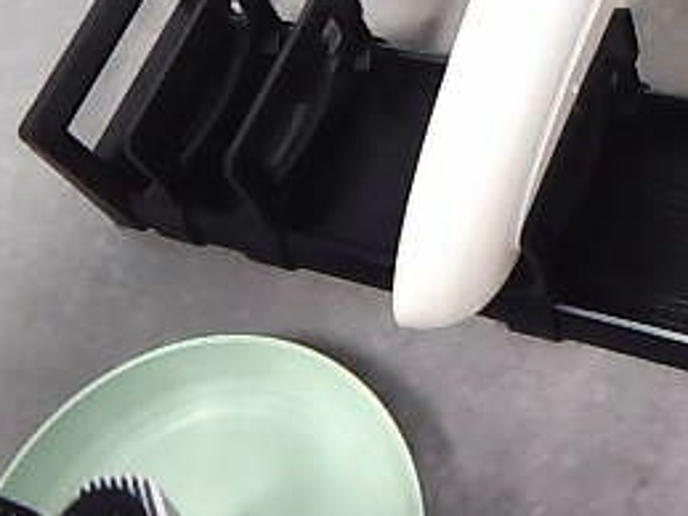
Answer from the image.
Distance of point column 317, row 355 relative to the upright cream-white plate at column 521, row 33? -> Around 8.3 in
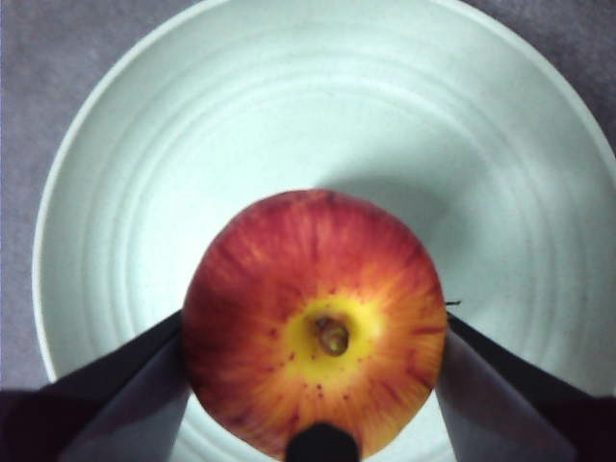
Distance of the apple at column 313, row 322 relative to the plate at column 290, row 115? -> Around 3.6 in
